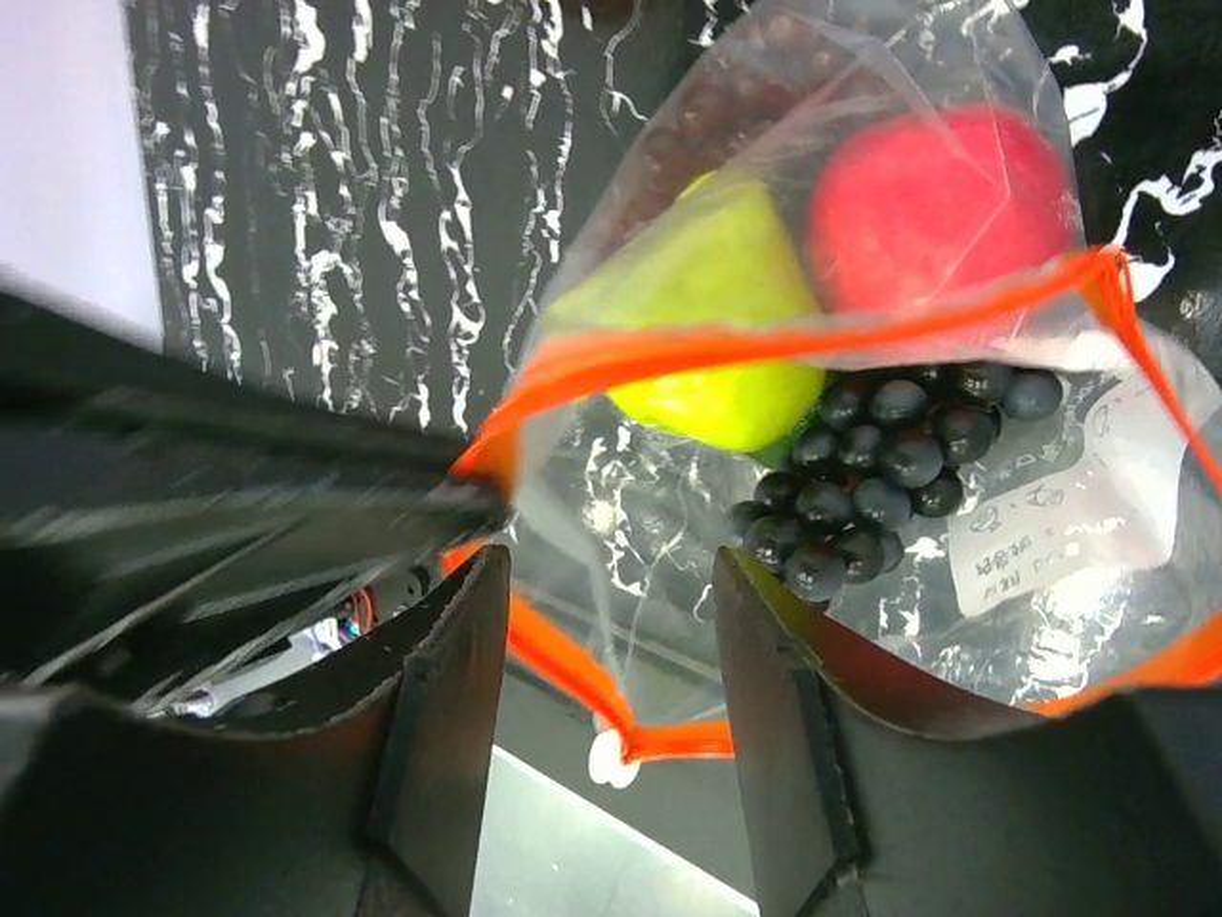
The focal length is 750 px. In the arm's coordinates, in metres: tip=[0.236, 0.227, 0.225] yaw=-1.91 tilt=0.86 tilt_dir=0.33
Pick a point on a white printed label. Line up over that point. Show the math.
White printed label: pixel (1100, 514)
Spot straight below the gripper: (838, 451)
Offset right in the image ≈ 0.075 m
Offset up in the image ≈ -0.031 m
Image right, in the arm's axes = (cos(yaw), sin(yaw)) = (cos(-1.91), sin(-1.91)) = (-0.333, -0.943)
Image up, in the arm's axes = (-sin(yaw), cos(yaw)) = (0.943, -0.333)
Move = offset right · image right + offset up · image up = 0.075 · (-0.333, -0.943) + (-0.031) · (0.943, -0.333) = (-0.054, -0.060) m
Goal = tip + move = (0.236, 0.227) + (-0.054, -0.060) = (0.182, 0.167) m
Distance to move = √((-0.054)² + (-0.060)²) = 0.081 m
Lined up before the move (within 0.02 m)? 0.081 ≥ 0.02, so no
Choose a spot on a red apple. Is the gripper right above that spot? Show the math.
Red apple: pixel (930, 209)
Spot straight below the gripper: (838, 451)
Offset right in the image ≈ 0.024 m
Offset up in the image ≈ 0.075 m
Image right, in the arm's axes = (cos(yaw), sin(yaw)) = (cos(-1.91), sin(-1.91)) = (-0.333, -0.943)
Image up, in the arm's axes = (-sin(yaw), cos(yaw)) = (0.943, -0.333)
Move = offset right · image right + offset up · image up = 0.024 · (-0.333, -0.943) + 0.075 · (0.943, -0.333) = (0.063, -0.048) m
Goal = tip + move = (0.236, 0.227) + (0.063, -0.048) = (0.299, 0.179) m
Distance to move = √(0.063² + (-0.048)²) = 0.079 m
Lined up (within 0.02 m)? 0.079 ≥ 0.02, so no
